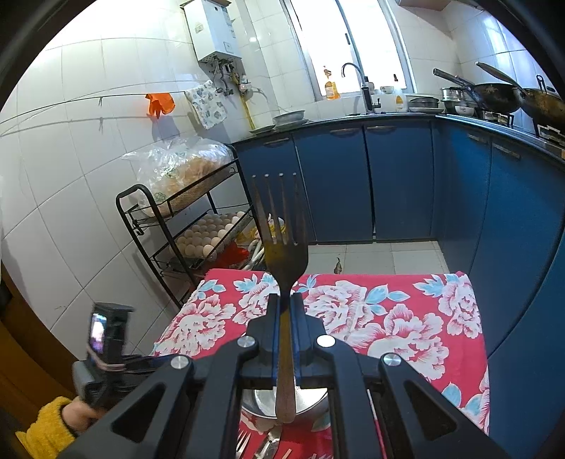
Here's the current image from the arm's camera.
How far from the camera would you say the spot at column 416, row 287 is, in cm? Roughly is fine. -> 31 centimetres
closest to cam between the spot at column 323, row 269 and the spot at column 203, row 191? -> the spot at column 203, row 191
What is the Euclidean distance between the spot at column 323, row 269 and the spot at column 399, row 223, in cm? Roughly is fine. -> 54 centimetres
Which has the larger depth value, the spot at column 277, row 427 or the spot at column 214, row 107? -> the spot at column 214, row 107
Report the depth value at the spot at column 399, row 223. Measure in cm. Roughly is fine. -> 117 centimetres
